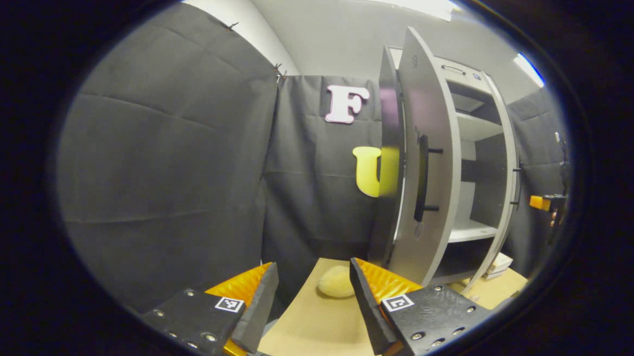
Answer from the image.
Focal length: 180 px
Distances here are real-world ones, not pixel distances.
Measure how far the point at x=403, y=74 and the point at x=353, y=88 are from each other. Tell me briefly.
79.0 cm
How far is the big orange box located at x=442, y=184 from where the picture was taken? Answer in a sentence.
I can't find the big orange box in this picture.
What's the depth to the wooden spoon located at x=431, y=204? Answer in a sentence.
I'd need a view that shows the wooden spoon, and this one doesn't.
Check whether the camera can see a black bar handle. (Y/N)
Y
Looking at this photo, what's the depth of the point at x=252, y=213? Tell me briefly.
Roughly 86.9 cm.
